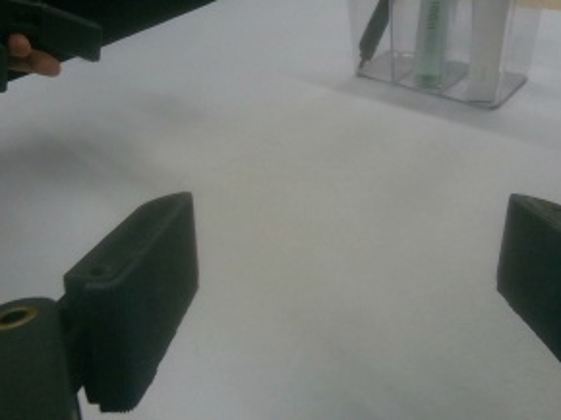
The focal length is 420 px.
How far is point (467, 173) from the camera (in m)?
0.246
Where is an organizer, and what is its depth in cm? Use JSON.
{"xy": [443, 8], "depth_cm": 27.3}
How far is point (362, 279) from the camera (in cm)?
19.9
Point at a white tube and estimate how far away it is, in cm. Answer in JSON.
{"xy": [490, 45], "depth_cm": 26.7}
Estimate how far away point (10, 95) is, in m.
0.441
